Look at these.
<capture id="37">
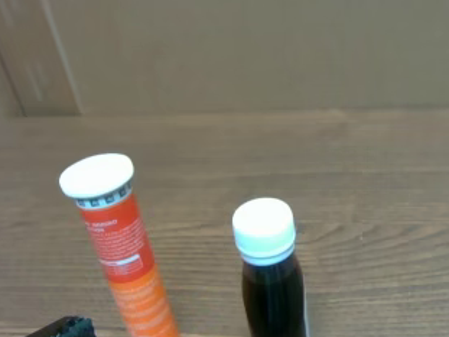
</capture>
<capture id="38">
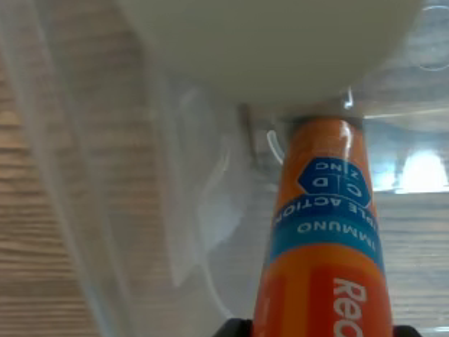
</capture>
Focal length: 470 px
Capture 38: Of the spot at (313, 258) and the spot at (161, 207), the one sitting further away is the spot at (161, 207).
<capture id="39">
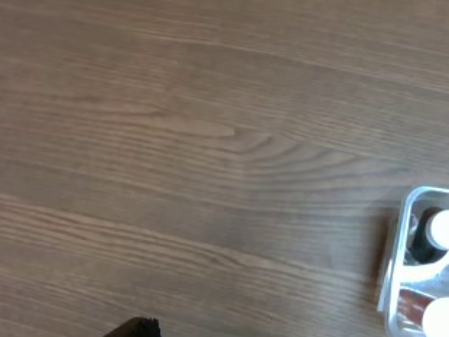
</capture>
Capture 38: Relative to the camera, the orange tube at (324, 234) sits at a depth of 4 in.
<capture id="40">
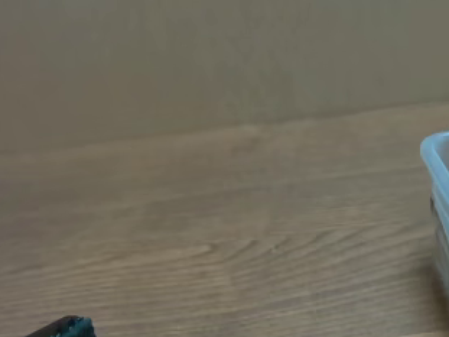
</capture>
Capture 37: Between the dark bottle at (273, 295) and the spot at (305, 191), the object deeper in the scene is the spot at (305, 191).
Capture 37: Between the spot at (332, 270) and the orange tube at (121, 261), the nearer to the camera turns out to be the orange tube at (121, 261).
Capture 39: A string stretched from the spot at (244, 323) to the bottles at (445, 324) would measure 8 in.
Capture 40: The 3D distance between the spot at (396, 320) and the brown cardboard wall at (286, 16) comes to 15 in.
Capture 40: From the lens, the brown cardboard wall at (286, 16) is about 22 in away.
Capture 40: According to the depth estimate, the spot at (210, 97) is 25 in from the camera.
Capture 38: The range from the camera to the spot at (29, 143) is 7 in.
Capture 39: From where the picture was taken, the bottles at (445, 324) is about 12 in away.
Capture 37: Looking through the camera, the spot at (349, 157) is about 19 in away.
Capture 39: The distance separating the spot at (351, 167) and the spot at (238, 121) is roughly 5 in.
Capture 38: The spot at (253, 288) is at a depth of 8 in.
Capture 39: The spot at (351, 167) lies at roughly 19 in from the camera.
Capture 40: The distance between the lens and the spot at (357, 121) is 23 in.
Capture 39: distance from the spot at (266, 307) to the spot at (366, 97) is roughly 10 in
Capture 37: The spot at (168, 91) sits 26 in from the camera.
